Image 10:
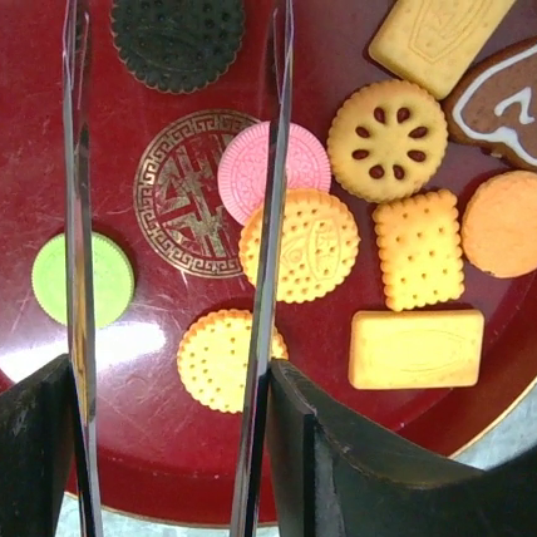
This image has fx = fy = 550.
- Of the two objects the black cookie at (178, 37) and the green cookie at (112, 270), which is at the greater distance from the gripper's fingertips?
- The black cookie.
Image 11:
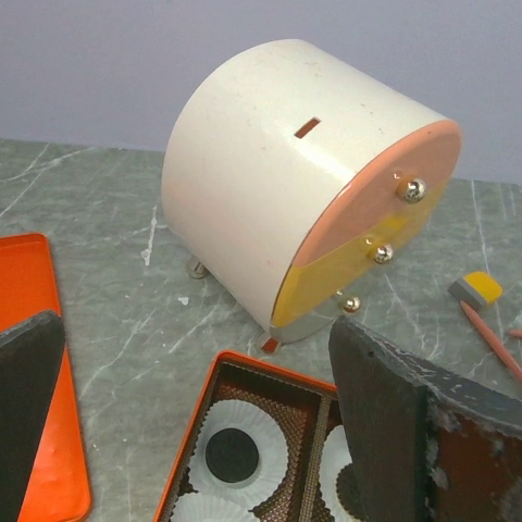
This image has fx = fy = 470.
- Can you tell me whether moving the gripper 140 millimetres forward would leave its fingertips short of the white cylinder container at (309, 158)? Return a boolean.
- True
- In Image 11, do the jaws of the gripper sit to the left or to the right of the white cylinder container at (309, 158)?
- Left.
